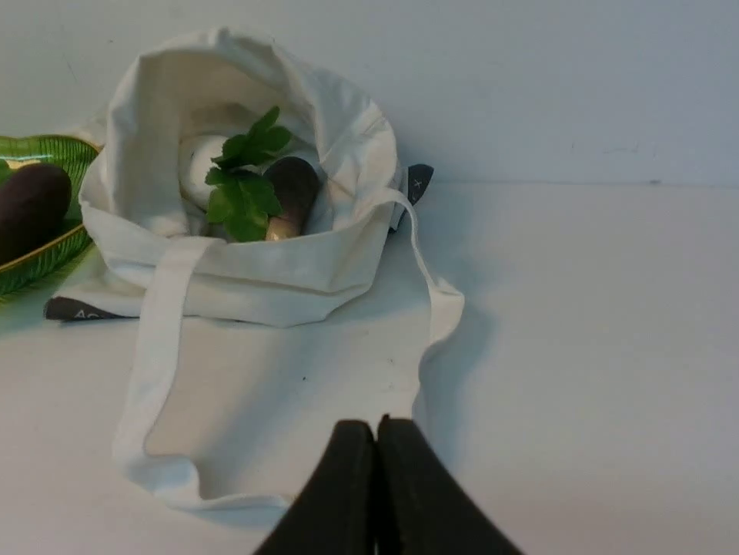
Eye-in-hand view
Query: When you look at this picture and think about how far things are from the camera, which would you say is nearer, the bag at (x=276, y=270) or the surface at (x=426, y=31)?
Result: bag at (x=276, y=270)
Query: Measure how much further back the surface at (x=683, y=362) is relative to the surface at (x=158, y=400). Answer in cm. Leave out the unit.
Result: 9.5
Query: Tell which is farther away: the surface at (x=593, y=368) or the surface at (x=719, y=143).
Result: surface at (x=719, y=143)
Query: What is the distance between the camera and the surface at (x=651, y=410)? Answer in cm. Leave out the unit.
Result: 35.8
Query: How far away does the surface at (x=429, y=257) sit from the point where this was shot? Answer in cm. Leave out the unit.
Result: 47.7
